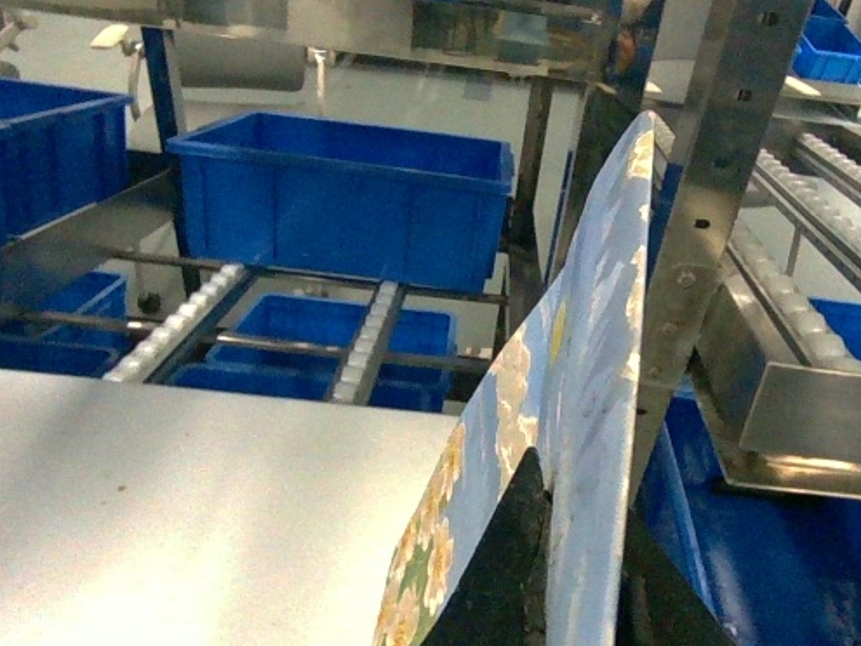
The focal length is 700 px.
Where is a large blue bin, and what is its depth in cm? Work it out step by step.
Pixel: (387, 204)
Opposite edges: (184, 178), (503, 219)
Size in the image = √((503 − 184)² + (219 − 178)²) = 322 px
Actual size ≈ 44.5 cm
Distance from the camera = focal length × actual size / size in the image = 700 × 44.5 / 322 = 96.7 cm
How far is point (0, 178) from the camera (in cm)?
91.1
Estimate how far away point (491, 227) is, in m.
0.969
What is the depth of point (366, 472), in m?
0.549
